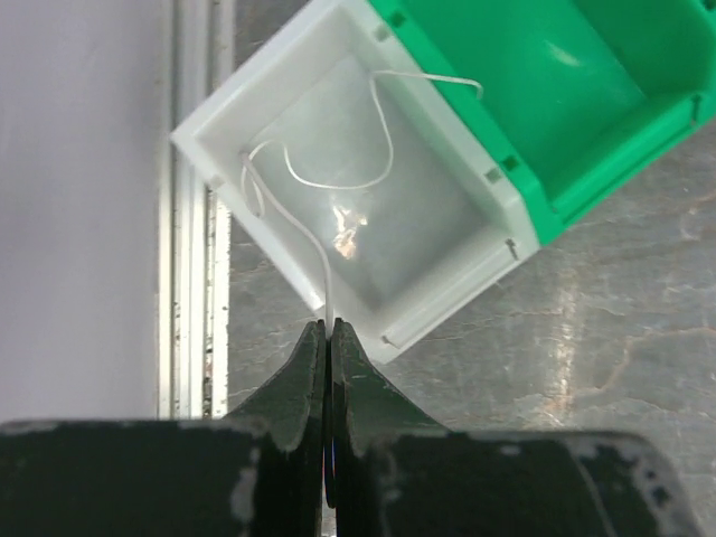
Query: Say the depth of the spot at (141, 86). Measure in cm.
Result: 34.3 cm
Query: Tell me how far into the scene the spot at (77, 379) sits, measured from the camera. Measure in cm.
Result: 29.5 cm
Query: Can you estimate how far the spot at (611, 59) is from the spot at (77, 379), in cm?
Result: 38.8 cm
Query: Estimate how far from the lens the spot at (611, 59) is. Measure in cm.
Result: 30.1 cm
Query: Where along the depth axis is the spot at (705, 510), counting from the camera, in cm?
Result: 34.2 cm
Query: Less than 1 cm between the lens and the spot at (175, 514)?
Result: nope
